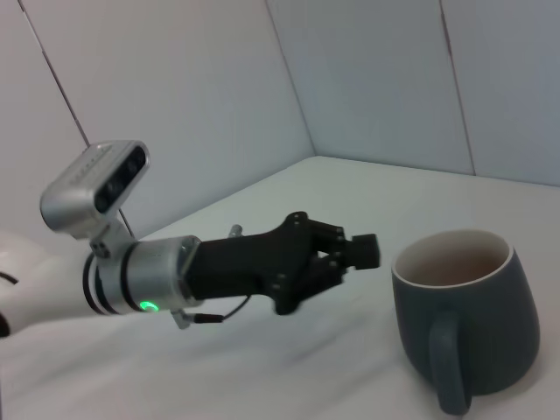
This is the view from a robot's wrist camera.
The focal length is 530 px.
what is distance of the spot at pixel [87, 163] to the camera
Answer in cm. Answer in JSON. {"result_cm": 41.1}
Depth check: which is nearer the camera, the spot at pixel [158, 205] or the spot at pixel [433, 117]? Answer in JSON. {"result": "spot at pixel [433, 117]"}
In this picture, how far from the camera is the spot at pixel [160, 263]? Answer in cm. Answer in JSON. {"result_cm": 40.9}
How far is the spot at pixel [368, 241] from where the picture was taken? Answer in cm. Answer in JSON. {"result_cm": 39.8}
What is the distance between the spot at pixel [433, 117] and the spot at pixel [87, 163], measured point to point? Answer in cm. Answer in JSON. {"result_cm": 46.0}
